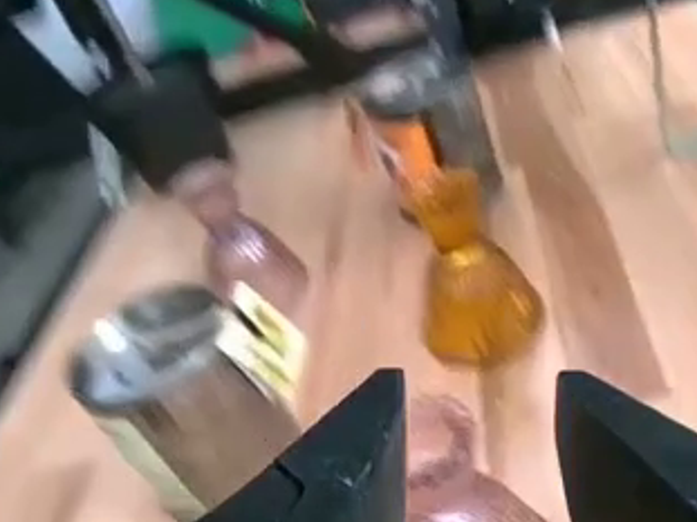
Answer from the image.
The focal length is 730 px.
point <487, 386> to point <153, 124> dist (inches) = 16
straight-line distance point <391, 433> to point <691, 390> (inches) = 11
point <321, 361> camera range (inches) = 17
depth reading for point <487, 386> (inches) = 14
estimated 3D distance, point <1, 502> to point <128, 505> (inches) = 4
